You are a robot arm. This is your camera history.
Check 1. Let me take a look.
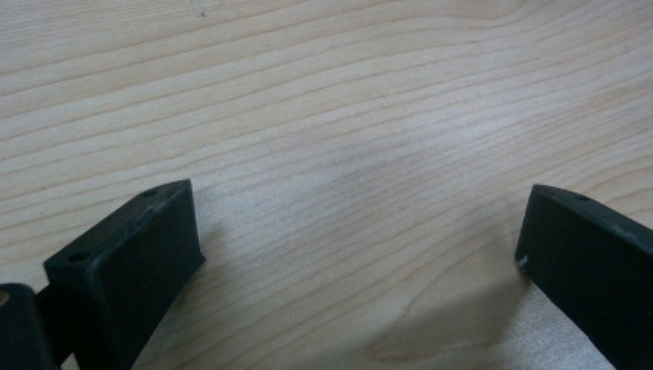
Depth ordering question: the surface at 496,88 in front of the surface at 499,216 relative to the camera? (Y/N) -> N
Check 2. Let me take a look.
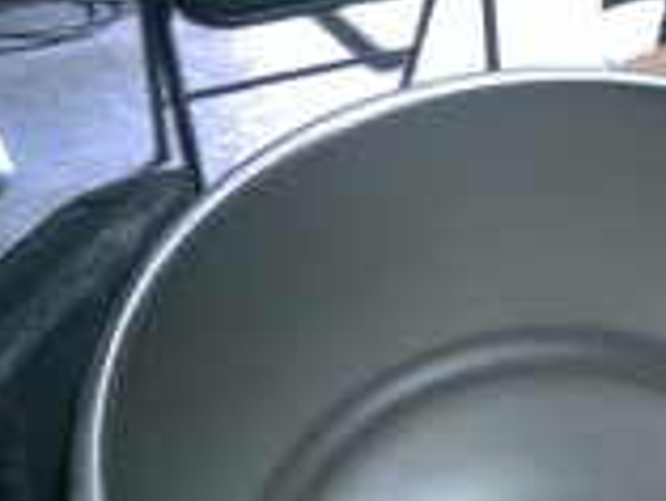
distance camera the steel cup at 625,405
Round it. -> Depth: 4 in.
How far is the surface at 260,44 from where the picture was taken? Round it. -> 71 in, roughly.
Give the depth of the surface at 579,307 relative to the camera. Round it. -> 4 in, roughly.
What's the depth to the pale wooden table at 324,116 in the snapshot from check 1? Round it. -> Roughly 5 in from the viewpoint.
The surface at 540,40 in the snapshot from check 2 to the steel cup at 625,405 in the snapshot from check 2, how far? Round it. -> My estimate is 72 in.
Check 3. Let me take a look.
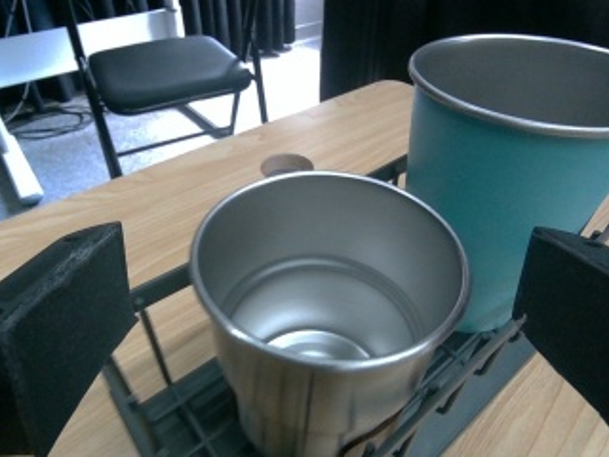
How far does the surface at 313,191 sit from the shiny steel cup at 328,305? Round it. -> 2 in
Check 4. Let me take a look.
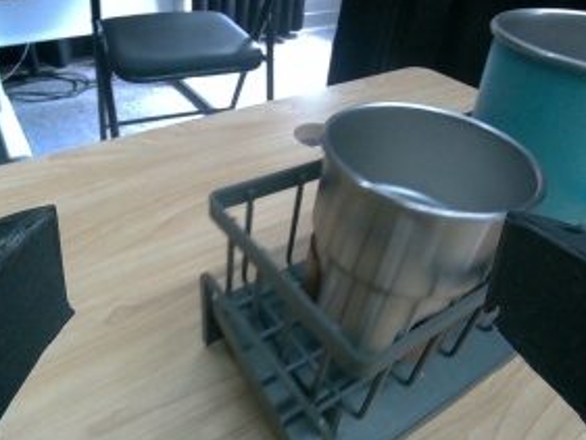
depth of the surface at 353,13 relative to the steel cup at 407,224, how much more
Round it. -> by 51 in
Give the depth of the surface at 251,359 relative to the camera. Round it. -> Estimated at 8 in.
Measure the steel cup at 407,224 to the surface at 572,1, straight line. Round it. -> About 53 in.
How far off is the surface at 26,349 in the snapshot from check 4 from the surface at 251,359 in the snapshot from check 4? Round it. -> approx 5 in
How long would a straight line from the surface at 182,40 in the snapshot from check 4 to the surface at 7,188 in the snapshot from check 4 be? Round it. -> It comes to 35 in.
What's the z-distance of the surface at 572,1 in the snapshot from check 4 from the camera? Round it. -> About 47 in from the camera.
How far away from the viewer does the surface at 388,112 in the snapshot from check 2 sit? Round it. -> Approximately 3 in.
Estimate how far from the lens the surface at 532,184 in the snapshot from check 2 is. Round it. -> Maybe 3 in.
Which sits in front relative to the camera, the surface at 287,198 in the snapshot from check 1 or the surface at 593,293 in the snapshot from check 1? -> The surface at 593,293 in the snapshot from check 1 sits closer.
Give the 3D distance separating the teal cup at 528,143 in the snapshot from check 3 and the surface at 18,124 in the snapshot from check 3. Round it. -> It's about 82 in.
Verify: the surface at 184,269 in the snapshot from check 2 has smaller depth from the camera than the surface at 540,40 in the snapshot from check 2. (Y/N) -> Y
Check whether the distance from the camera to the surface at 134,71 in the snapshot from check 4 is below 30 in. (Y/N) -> N
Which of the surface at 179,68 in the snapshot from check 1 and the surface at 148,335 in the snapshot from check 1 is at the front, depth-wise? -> The surface at 148,335 in the snapshot from check 1 is the nearer one.
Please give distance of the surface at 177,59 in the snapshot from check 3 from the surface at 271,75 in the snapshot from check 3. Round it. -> roughly 46 in
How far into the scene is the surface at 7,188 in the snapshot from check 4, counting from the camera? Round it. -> Somewhere near 13 in.
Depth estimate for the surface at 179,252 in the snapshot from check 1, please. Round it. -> Estimated at 3 in.
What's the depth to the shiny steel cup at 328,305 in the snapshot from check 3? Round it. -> Roughly 7 in from the viewpoint.
